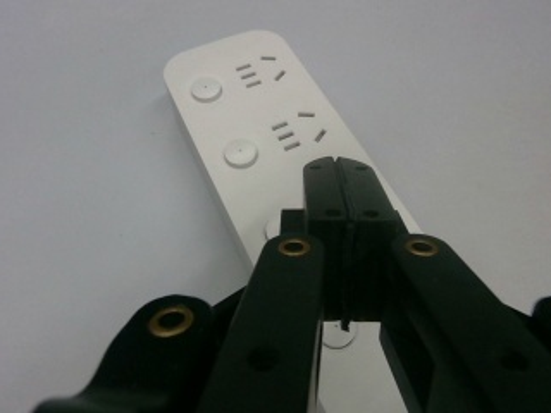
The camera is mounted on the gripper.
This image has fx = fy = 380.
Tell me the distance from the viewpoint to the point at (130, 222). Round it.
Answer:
The depth is 0.19 metres.
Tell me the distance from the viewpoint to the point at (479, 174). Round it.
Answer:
The depth is 0.19 metres.
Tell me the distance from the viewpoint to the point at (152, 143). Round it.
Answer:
The depth is 0.21 metres.
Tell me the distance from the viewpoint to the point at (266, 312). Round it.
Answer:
The depth is 0.06 metres.
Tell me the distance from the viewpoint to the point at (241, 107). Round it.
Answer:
The depth is 0.18 metres.
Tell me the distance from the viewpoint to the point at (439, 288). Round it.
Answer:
The depth is 0.06 metres.
